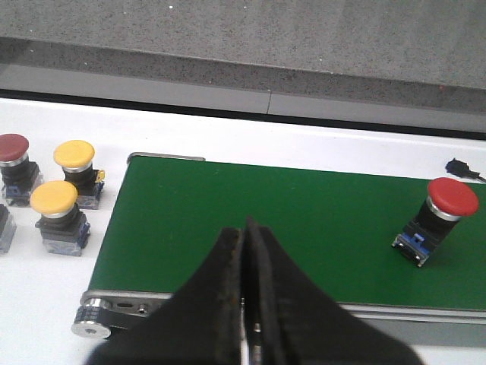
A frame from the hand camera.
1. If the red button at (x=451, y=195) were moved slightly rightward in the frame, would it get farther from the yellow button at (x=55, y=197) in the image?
Yes
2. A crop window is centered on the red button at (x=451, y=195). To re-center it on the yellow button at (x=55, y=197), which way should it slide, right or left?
Left
